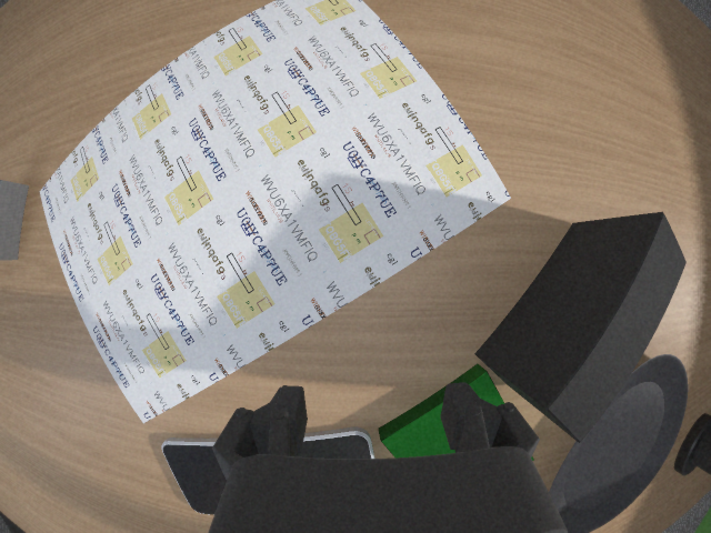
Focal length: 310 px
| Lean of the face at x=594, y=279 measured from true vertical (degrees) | 0 |
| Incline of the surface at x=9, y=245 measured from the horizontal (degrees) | 90 |
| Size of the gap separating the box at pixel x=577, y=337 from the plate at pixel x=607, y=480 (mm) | 76 |
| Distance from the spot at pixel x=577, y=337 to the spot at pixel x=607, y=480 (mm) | 244 |
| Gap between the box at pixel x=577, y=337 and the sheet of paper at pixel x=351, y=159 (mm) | 46 |
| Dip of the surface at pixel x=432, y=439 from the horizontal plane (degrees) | 0 |
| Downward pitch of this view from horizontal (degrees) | 87 |
